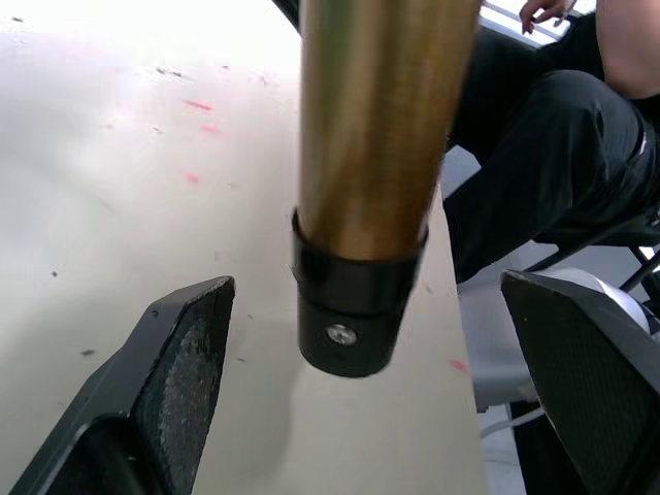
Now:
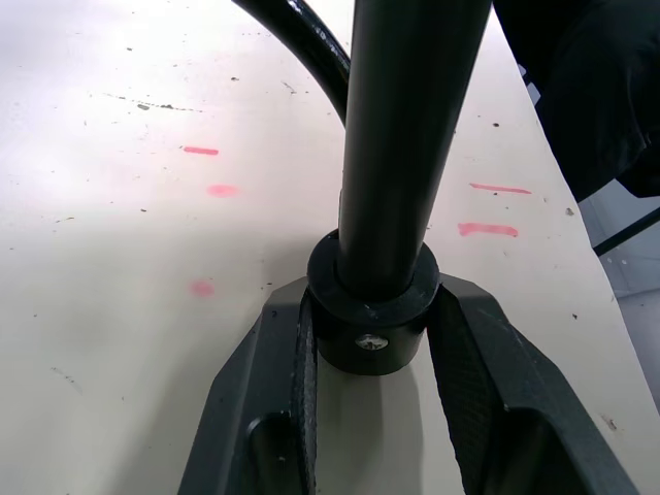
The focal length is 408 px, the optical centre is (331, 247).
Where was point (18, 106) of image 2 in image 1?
[72, 71]
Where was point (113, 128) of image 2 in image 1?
[139, 97]
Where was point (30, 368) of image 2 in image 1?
[84, 220]
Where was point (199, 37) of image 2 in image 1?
[202, 50]
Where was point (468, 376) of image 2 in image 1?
on the gripper
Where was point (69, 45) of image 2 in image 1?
[109, 38]
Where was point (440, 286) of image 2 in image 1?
on the gripper
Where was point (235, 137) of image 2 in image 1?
[222, 118]
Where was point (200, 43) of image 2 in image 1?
[203, 54]
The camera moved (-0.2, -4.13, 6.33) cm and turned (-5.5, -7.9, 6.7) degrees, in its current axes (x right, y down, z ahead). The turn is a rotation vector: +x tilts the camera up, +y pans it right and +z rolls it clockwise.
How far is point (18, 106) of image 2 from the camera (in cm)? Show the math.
Same point in image 1: (72, 71)
Lens distortion: too large to triangulate
Depth ≈ 13.2 cm
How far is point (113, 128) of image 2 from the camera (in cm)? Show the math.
Same point in image 1: (139, 97)
Lens distortion: small
With the camera's turn undone = (139, 97) rotated by (5.5, 7.9, -6.7) degrees = (180, 81)
Parallax in x = 180 - 113 = 67 px
Pixels from centre = 180 - 331 = -151 px
Depth = (focal length * move right - pixels from centre * move ahead) / parallax = (408 * (-0.2) - (-151) * 6.33) / 67 = (-81.6 - (-955.83)) / 67 = 874.23 / 67 = 13.0 cm
